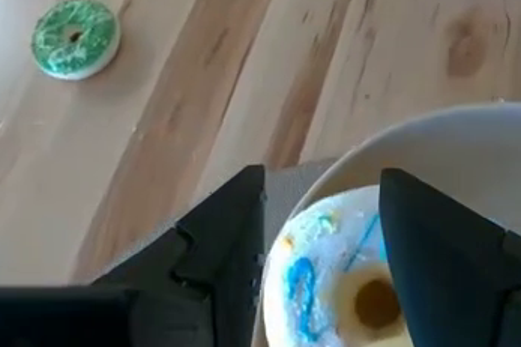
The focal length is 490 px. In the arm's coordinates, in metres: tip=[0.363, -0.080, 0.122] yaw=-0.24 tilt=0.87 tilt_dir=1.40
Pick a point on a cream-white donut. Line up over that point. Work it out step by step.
Cream-white donut: pixel (332, 308)
Spot straight below the gripper: (335, 257)
Offset right in the picture ≈ -0.001 m
Offset up in the picture ≈ -0.016 m
Picture right, in the arm's axes = (cos(yaw), sin(yaw)) = (cos(-0.24), sin(-0.24)) = (0.971, -0.238)
Picture up, in the arm's axes = (-sin(yaw), cos(yaw)) = (0.238, 0.971)
Move = offset right × picture right + offset up × picture up = -0.001 × (0.971, -0.238) + (-0.016) × (0.238, 0.971) = (-0.005, -0.015) m
Goal = tip + move = (0.363, -0.080) + (-0.005, -0.015) = (0.358, -0.095) m
Length of the move = √((-0.005)² + (-0.015)²) = 0.016 m
Lined up already (within 0.02 m)? 0.016 < 0.02, so yes
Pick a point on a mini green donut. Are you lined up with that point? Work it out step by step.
Mini green donut: pixel (75, 44)
Spot straight below the gripper: (335, 257)
Offset right in the picture ≈ -0.133 m
Offset up in the picture ≈ 0.122 m
Picture right, in the arm's axes = (cos(yaw), sin(yaw)) = (cos(-0.24), sin(-0.24)) = (0.971, -0.238)
Picture up, in the arm's axes = (-sin(yaw), cos(yaw)) = (0.238, 0.971)
Move = offset right × picture right + offset up × picture up = -0.133 × (0.971, -0.238) + 0.122 × (0.238, 0.971) = (-0.100, 0.150) m
Goal = tip + move = (0.363, -0.080) + (-0.100, 0.150) = (0.263, 0.070) m
Length of the move = √((-0.100)² + 0.150²) = 0.180 m
Lined up (within 0.02 m)? 0.180 ≥ 0.02, so no
